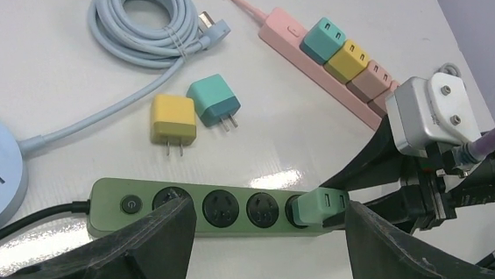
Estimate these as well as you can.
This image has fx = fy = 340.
Which of the teal adapter at (x=322, y=41) or the plug at (x=173, y=111) does not have the other one to its left, from the camera's view?
the plug
Suppose the wrist-camera picture is spun 180 degrees. Of the teal adapter at (x=322, y=41) or the plug at (x=173, y=111), which ends up closer to the image's bottom?
the teal adapter
Taking the top-left corner as the origin, which would have the maximum y pixel coordinate, the teal adapter at (x=322, y=41) or the plug at (x=173, y=111)?
the plug
Which way should the wrist camera pan, left or right, to bring the teal adapter at (x=322, y=41) to the middle of the image?
right
